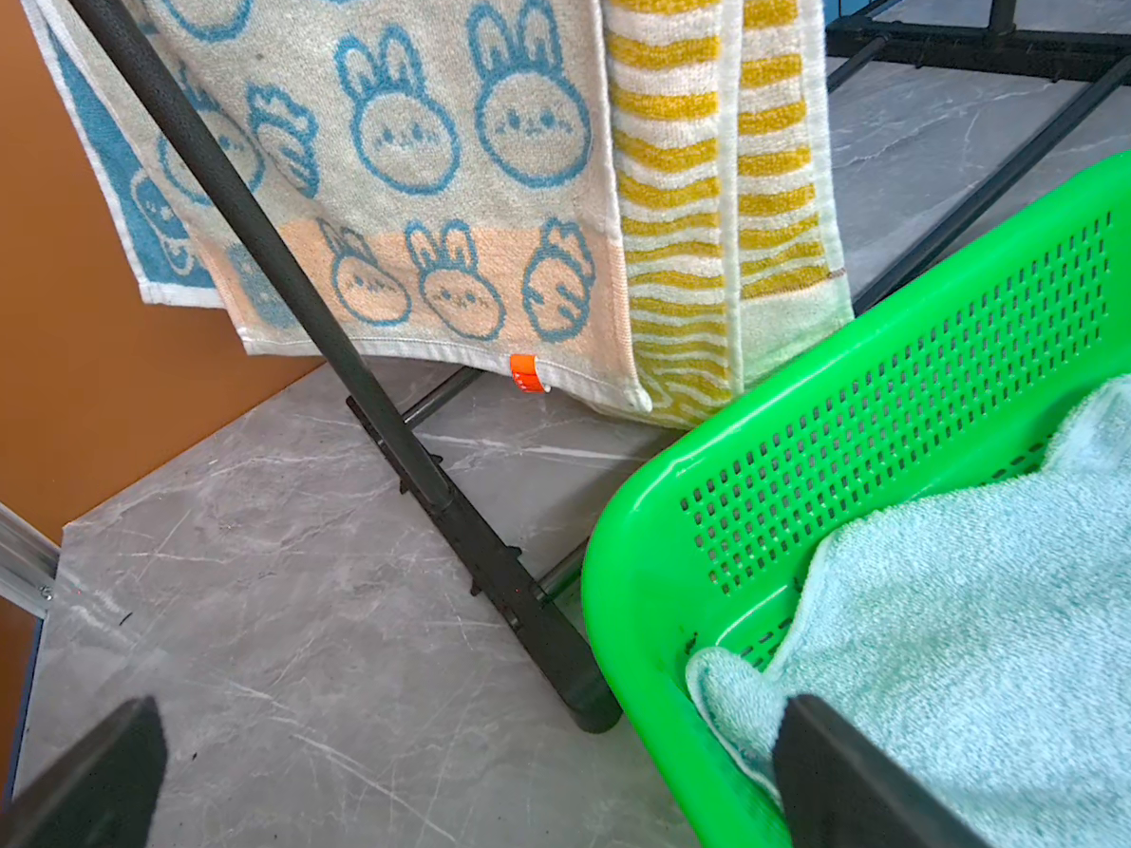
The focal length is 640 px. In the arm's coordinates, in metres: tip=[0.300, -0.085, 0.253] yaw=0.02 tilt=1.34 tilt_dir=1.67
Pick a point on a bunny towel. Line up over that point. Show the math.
Bunny towel: pixel (451, 58)
Going straight down, the gripper lands: below the image
Offset right in the image: about 0.001 m
Offset up in the image: about 0.226 m
Image right, in the arm's axes = (cos(yaw), sin(yaw)) = (cos(0.02), sin(0.02)) = (1.000, 0.020)
Image up, in the arm's axes = (-sin(yaw), cos(yaw)) = (-0.020, 1.000)
Move = offset right * image right + offset up * image up = 0.001 * (1.000, 0.020) + 0.226 * (-0.020, 1.000) = (-0.004, 0.226) m
New position = tip + move = (0.300, -0.085) + (-0.004, 0.226) = (0.296, 0.141) m
Length of the move = sqrt((-0.004)^2 + 0.226^2) = 0.226 m
Already lined up (within 0.02 m)? 0.226 >= 0.02, so no
